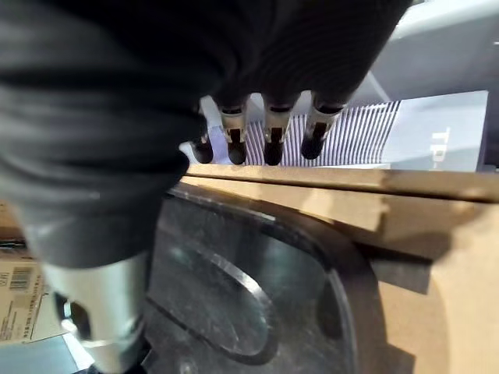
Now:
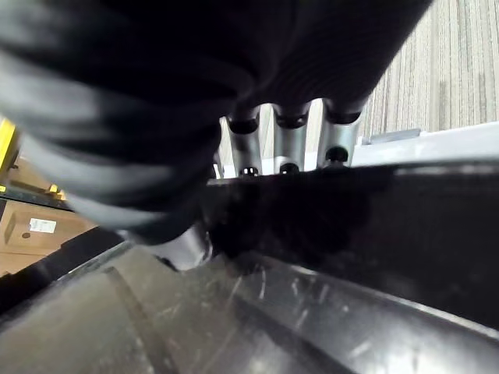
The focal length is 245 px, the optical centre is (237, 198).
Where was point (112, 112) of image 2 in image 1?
on the gripper
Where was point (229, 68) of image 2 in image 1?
on the gripper
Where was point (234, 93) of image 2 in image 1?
on the gripper
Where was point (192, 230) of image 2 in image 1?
on the gripper
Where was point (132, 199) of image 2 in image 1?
on the gripper
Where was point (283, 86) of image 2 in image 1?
on the gripper
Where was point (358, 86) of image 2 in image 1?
on the gripper
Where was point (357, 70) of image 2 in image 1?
on the gripper
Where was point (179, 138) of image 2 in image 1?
on the gripper
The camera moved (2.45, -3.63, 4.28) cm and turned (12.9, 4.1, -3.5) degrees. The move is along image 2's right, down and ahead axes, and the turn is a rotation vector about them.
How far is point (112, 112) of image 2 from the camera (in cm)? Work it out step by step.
Match in image 1: it moves with the camera, so can't triangulate
Depth by eye ≈ 5.1 cm
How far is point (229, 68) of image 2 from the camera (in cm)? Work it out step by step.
Match in image 1: it moves with the camera, so can't triangulate
Depth by eye ≈ 5.6 cm
